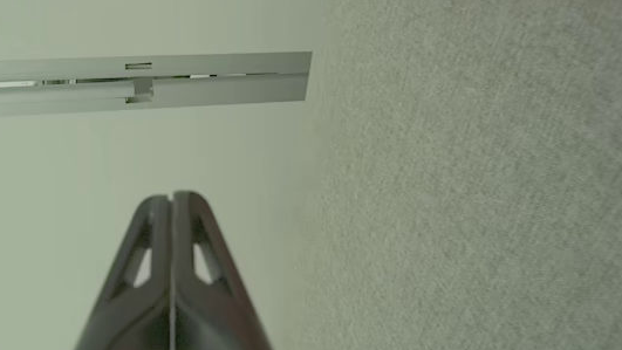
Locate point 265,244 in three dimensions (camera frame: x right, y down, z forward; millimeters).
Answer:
(-74, 113, 954)

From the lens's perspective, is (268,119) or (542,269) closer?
(542,269)

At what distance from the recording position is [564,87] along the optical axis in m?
0.19

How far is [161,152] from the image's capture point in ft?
2.65

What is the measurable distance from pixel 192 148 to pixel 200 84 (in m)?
0.10

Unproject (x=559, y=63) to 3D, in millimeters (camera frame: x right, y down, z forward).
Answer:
(70, -33, 192)

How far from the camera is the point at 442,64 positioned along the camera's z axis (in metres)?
0.25

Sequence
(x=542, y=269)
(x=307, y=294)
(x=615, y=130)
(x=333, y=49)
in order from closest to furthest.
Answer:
(x=615, y=130) → (x=542, y=269) → (x=333, y=49) → (x=307, y=294)

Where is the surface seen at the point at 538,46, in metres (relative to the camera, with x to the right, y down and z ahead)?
(0.067, -0.039, 0.199)

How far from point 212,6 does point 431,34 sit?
1.701 ft

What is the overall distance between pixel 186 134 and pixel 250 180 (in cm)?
12.9

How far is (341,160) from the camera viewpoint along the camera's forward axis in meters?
0.36

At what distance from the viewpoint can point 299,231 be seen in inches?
18.01

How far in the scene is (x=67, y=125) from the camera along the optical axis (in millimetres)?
740

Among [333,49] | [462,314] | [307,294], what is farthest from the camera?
[307,294]

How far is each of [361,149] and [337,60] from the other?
0.07 metres

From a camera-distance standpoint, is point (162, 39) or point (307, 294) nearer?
point (307, 294)

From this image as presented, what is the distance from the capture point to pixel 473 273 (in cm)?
23.8

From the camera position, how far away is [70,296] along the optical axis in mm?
900

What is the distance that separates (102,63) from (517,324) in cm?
63.5

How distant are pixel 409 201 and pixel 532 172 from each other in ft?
0.26

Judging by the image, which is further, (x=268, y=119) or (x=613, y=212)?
(x=268, y=119)

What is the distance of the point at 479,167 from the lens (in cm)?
23.0
